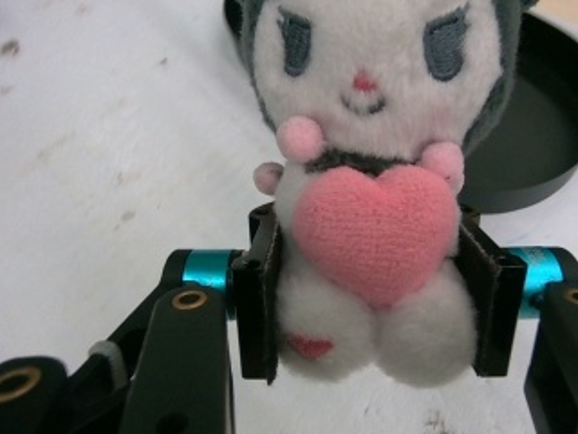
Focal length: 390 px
the point at (345, 245) camera depth: 3 in
real distance the point at (69, 283) to the plush toy at (371, 136): 9 in
depth to the point at (69, 283): 10 in
the plush toy at (371, 136) z distance from camera: 3 in
depth reading for the point at (102, 241): 10 in
the point at (244, 288)-the point at (27, 109) closer to camera: the point at (244, 288)
depth reading for the point at (31, 367): 2 in
